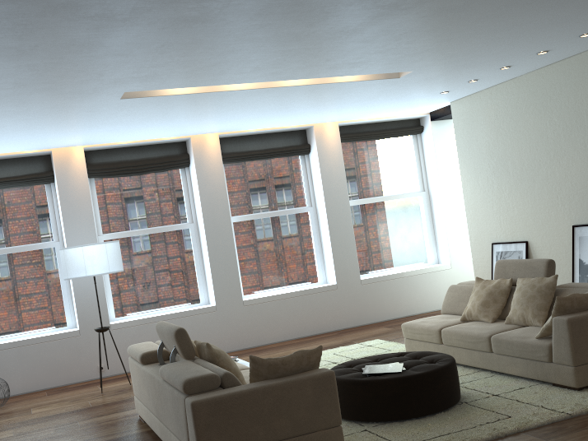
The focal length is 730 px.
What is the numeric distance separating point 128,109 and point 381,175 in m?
5.09

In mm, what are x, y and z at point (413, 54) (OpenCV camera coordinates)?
(1097, -1532, 6863)

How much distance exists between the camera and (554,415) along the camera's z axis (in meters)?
5.07

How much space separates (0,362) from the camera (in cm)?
888

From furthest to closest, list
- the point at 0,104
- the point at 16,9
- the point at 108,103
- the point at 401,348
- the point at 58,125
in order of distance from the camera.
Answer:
the point at 401,348
the point at 58,125
the point at 108,103
the point at 0,104
the point at 16,9

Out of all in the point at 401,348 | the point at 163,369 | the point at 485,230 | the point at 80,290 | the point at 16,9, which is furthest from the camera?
the point at 485,230

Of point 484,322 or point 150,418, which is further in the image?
point 484,322

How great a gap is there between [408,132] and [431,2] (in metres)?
6.33

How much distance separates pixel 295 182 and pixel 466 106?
8.70 ft

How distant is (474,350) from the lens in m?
6.76

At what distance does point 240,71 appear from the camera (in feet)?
21.1

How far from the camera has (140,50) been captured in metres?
5.28

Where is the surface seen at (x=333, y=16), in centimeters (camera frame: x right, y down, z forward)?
(27, -143, 520)

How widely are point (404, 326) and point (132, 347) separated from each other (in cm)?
295

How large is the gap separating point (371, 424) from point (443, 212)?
6399 millimetres

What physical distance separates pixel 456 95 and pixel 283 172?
2.68 m

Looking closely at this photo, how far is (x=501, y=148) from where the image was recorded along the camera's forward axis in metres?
9.48

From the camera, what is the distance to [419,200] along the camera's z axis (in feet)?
38.1

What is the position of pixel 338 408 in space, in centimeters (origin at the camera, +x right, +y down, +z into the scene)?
(29, 126, 485)

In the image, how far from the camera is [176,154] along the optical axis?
1017 centimetres

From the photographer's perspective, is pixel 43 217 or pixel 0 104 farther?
pixel 43 217

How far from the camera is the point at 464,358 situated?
22.7 feet

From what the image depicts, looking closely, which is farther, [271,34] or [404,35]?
[404,35]
